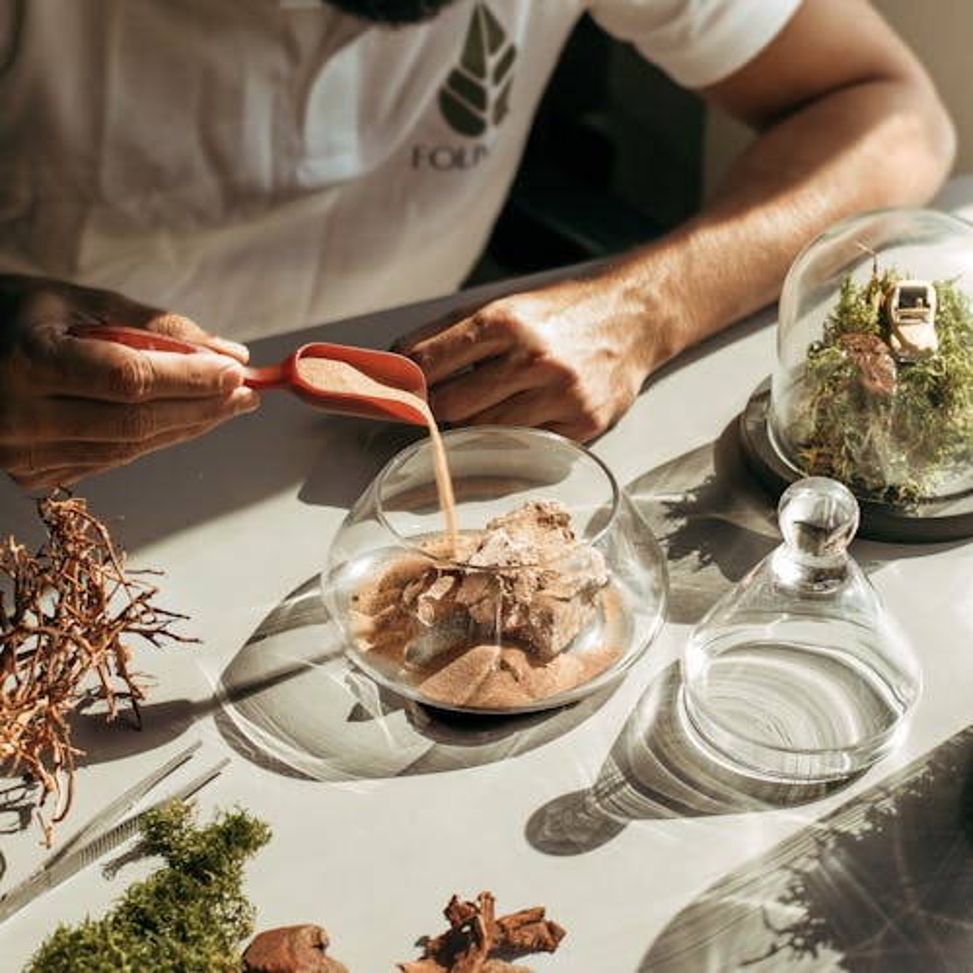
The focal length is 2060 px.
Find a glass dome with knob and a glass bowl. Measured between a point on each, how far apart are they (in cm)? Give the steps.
Glass dome with knob: at (802, 656), depth: about 91.5 cm
Glass bowl: at (501, 575), depth: about 88.2 cm
Difference in the image plane: about 14.0 cm
Depth difference = 91.5 - 88.2 = 3.3 cm
Distance = sqrt(difference in the image plane^2 + depth difference^2) = sqrt(14.0^2 + 3.3^2) = 14.4 cm
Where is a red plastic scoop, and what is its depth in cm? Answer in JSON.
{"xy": [312, 372], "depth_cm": 95.7}
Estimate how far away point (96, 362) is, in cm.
94.6
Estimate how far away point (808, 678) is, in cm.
90.9
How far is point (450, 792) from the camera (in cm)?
86.9
